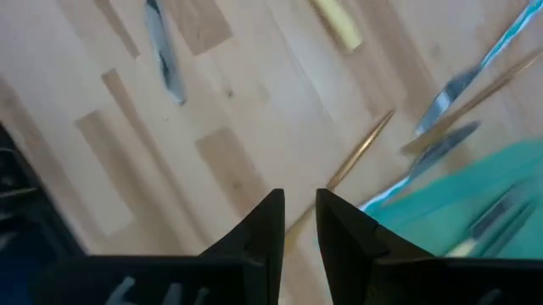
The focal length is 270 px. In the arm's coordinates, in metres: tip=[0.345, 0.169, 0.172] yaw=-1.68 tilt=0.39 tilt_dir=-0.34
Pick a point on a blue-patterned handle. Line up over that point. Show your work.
Blue-patterned handle: at (506, 37)
Going straight down, the gripper lands at: (269, 175)
Error right in the picture ≈ 0.276 m
Error up in the picture ≈ 0.160 m
Picture right, in the arm's axes = (cos(yaw), sin(yaw)) = (cos(-1.68), sin(-1.68)) = (-0.109, -0.994)
Picture up, in the arm's axes = (-sin(yaw), cos(yaw)) = (0.994, -0.109)
Move = error right × picture right + error up × picture up = 0.276 × (-0.109, -0.994) + 0.160 × (0.994, -0.109) = (0.129, -0.292) m
Goal = tip + move = (0.345, 0.169) + (0.129, -0.292) = (0.474, -0.123) m
Distance to move = √(0.129² + (-0.292)²) = 0.319 m
Lined up to begin with (within 0.02 m)? 0.319 ≥ 0.02, so no
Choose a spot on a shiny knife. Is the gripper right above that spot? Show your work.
Shiny knife: at (165, 54)
Going straight down, the gripper lands at: (269, 175)
Error right in the picture ≈ -0.102 m
Error up in the picture ≈ 0.118 m
Picture right, in the arm's axes = (cos(yaw), sin(yaw)) = (cos(-1.68), sin(-1.68)) = (-0.109, -0.994)
Picture up, in the arm's axes = (-sin(yaw), cos(yaw)) = (0.994, -0.109)
Move = error right × picture right + error up × picture up = -0.102 × (-0.109, -0.994) + 0.118 × (0.994, -0.109) = (0.128, 0.089) m
Goal = tip + move = (0.345, 0.169) + (0.128, 0.089) = (0.473, 0.258) m
Distance to move = √(0.128² + 0.089²) = 0.156 m
Lined up (within 0.02 m)? 0.156 ≥ 0.02, so no
